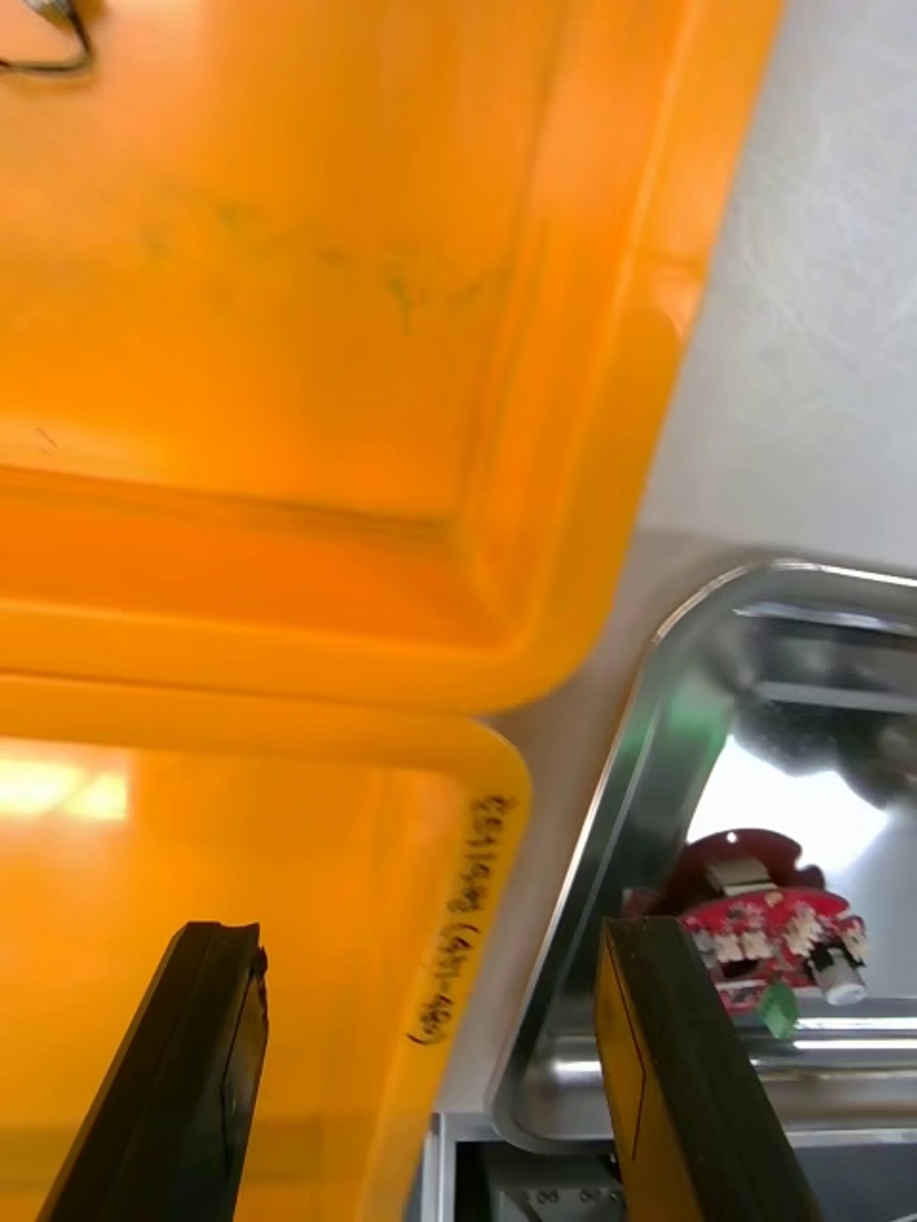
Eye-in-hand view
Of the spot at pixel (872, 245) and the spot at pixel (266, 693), the spot at pixel (872, 245) is lower.
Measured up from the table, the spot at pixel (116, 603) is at 65 mm.
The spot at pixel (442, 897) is 67 mm above the table.
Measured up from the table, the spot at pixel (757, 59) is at 68 mm.
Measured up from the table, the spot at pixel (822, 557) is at 0 mm.
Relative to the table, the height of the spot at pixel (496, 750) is 67 mm.
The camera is 201 mm above the table.
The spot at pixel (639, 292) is 68 mm above the table.
